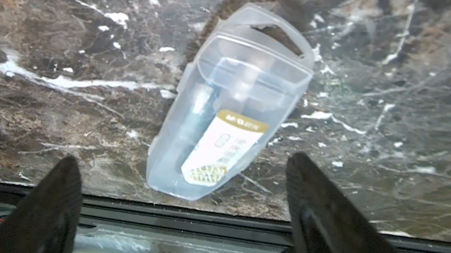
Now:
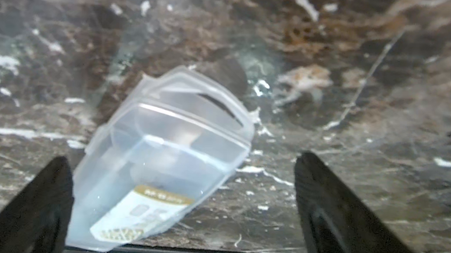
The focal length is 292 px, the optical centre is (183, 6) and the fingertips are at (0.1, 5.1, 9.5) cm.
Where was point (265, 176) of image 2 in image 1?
[334, 123]
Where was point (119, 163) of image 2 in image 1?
[203, 97]
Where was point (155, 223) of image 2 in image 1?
[236, 157]
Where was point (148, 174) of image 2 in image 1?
[228, 104]
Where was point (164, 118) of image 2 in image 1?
[238, 48]
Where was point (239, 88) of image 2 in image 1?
[298, 25]
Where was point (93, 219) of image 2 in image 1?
[183, 155]
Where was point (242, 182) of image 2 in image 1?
[313, 131]
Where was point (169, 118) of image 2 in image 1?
[242, 48]
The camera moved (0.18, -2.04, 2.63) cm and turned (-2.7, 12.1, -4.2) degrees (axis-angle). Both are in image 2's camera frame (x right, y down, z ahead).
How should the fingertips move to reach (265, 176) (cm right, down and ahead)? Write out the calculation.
Same point in image 1: (334, 123)
Lens distortion: small
Corrected for the turn = (334, 123) rotated by (2.7, -12.1, 4.2) degrees = (253, 107)
Shift in y = 107 - 176 = -69 px
Pixels from centre = 107 - 6 = 101 px
Depth = (focal length * move down - pixels from centre * move ahead) / shift = (292 * (-2.04) - 101 * 2.63) / (-69) = (-595.68 - 265.63) / (-69) = -861.31 / (-69) = 12.5 cm
Right of the camera ≈ 3.5 cm
Down from the camera ≈ 6.8 cm
From the fingertips = (right, down, depth) - fingertips = (3.5, 6.8, 12.5) - (0.1, 5.1, 9.5) = (3.4, 1.7, 3.0) cm
If I closed now, would that point be between the fingertips? no
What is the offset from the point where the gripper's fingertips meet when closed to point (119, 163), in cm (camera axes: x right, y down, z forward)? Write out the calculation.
Same point in image 1: (203, 97)
Lens distortion: small
Corrected for the turn = (203, 97) rotated by (2.7, -12.1, 4.2) degrees = (135, 82)
Shift in y = 82 - 163 = -81 px
Pixels from centre = 82 - 6 = 76 px
Depth = (focal length * move down - pixels from centre * move ahead) / shift = (292 * (-2.04) - 76 * 2.63) / (-81) = (-595.68 - 199.88) / (-81) = -795.56 / (-81) = 9.8 cm
Right of the camera ≈ -2.2 cm
Down from the camera ≈ 5.0 cm
From the fingertips = (right, down, depth) - fingertips = (-2.2, 5.0, 9.8) - (0.1, 5.1, 9.5) = (-2.3, -0.1, 0.3) cm
If I closed now, would that point be between the fingertips? maybe
